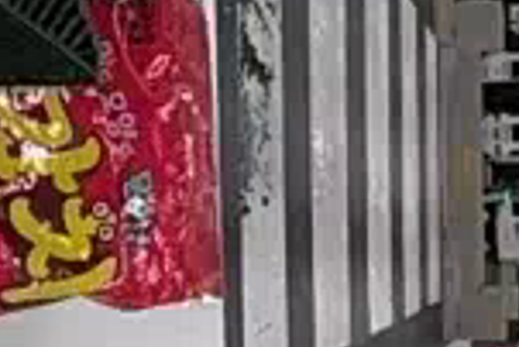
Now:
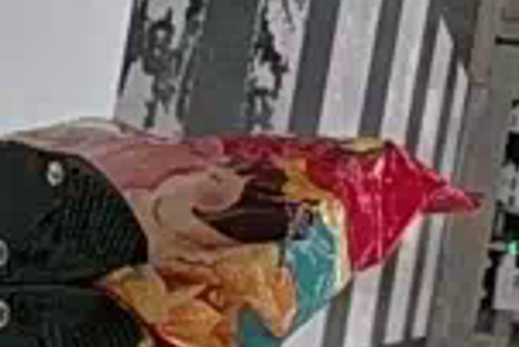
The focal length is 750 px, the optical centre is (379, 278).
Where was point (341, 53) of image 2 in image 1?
[318, 47]
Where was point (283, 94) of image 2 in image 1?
[273, 100]
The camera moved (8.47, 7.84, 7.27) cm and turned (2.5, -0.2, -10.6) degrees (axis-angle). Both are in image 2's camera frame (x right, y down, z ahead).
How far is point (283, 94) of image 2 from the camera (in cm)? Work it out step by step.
In image 1: (273, 100)
Lens distortion: small
Without the rotation = (273, 100) rotated by (-2.5, 0.2, 10.6) degrees = (308, 118)
Disparity in x = 308 - 283 = 25 px
Pixels from centre = 308 - 379 = -71 px
Depth = (focal length * move right - pixels from centre * move ahead) / disparity = (750 * 8.47 - (-71) * 7.27) / 25 = (6352.5 - (-516.17)) / 25 = 6868.67 / 25 = 274.7 cm
